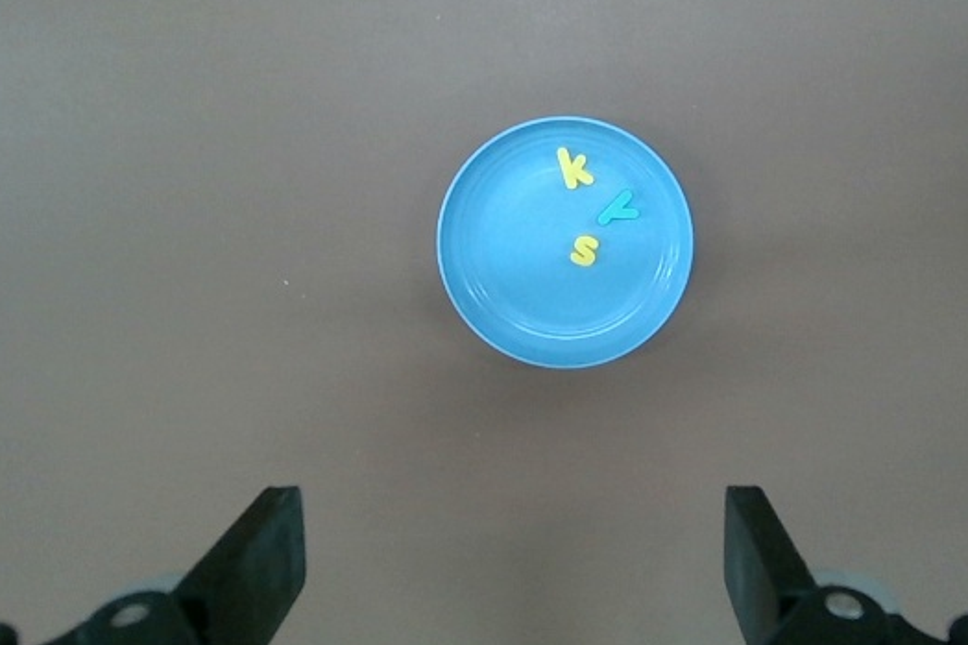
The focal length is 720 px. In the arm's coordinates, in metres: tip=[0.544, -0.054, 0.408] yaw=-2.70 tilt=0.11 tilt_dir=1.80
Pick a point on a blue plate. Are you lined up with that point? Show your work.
Blue plate: pixel (566, 219)
Going straight down, the gripper lands at: (560, 212)
Gap right in the image: about 0.005 m
Gap up in the image: about -0.006 m
Image right, in the arm's axes = (cos(yaw), sin(yaw)) = (cos(-2.70), sin(-2.70)) = (-0.904, -0.427)
Image up, in the arm's axes = (-sin(yaw), cos(yaw)) = (0.427, -0.904)
Move = gap right * image right + gap up * image up = 0.005 * (-0.904, -0.427) + (-0.006) * (0.427, -0.904) = (-0.007, 0.003) m
Goal = tip + move = (0.544, -0.054) + (-0.007, 0.003) = (0.537, -0.051) m
Distance to move = sqrt((-0.007)^2 + 0.003^2) = 0.008 m
Lined up (within 0.02 m)? 0.008 < 0.02, so yes
